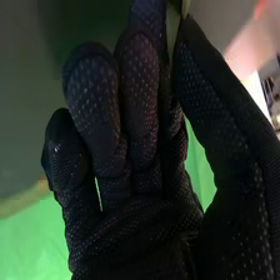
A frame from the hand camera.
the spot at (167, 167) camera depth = 96 millimetres
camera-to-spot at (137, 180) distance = 87 millimetres
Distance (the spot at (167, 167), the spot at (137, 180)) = 22 millimetres
